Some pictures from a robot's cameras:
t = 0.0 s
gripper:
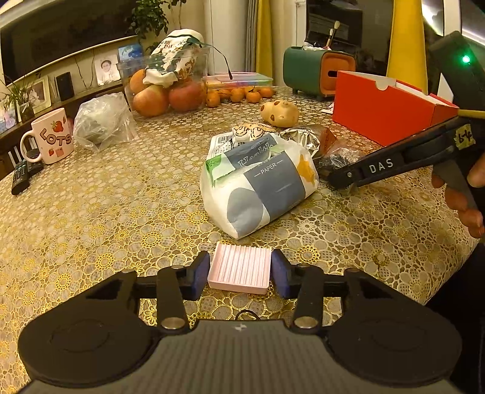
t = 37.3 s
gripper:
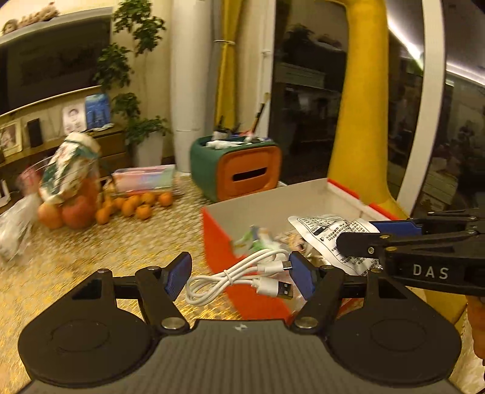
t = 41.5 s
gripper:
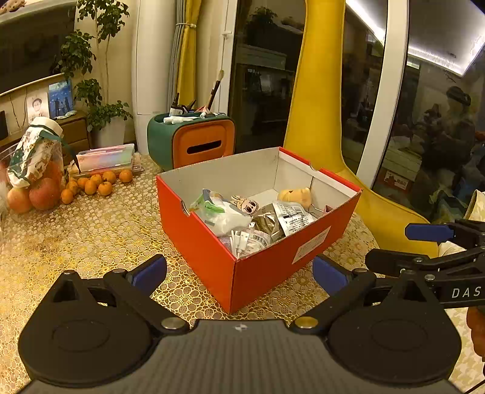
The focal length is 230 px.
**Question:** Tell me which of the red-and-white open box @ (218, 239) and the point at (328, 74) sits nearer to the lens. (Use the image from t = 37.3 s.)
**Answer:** The red-and-white open box @ (218, 239)

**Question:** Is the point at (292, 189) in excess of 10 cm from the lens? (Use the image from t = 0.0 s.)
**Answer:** Yep

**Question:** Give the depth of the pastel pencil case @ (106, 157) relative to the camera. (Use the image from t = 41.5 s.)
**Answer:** Roughly 51.8 cm

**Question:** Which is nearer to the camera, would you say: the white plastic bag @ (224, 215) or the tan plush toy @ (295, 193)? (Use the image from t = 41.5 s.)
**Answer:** The white plastic bag

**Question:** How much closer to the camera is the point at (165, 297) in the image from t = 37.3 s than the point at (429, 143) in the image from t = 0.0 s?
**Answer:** 3.0 cm

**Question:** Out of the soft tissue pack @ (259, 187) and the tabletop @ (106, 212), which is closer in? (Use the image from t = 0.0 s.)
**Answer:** The soft tissue pack

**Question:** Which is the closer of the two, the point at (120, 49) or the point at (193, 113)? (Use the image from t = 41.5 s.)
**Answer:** The point at (193, 113)

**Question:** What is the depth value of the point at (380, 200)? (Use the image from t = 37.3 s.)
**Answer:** Roughly 53.1 cm

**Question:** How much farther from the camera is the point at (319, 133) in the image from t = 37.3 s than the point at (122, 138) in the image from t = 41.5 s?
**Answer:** 53.7 cm

